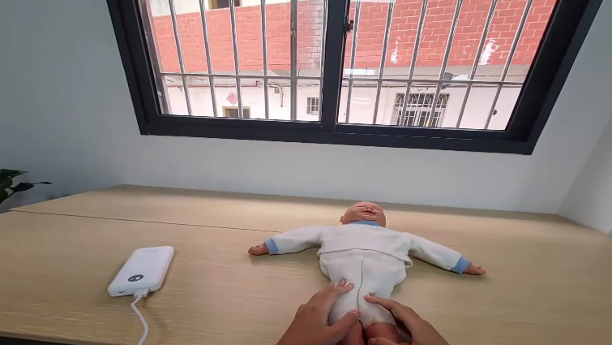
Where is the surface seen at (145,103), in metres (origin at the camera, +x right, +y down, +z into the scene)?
(-0.577, -0.316, 1.050)

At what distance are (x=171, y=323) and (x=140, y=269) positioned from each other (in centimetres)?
15.6

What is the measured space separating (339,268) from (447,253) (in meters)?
0.246

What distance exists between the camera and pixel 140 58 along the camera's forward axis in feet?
3.339

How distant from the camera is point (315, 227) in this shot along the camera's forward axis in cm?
56.9

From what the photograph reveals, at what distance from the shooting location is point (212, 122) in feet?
3.282

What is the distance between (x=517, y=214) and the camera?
920mm

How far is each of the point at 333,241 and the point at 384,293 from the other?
0.175m

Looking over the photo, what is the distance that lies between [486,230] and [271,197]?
3.014ft

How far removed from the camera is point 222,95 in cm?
595.5

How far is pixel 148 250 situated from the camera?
0.512 m

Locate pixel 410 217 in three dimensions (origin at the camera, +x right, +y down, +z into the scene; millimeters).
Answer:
(430, 242, 991)

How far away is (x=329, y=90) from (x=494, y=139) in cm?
64.7

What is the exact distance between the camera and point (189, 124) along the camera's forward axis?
1029mm

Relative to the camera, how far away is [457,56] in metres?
3.748

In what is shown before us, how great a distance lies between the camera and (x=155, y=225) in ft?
2.747

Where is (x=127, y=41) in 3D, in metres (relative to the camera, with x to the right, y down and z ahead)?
(-0.577, -0.549, 0.999)
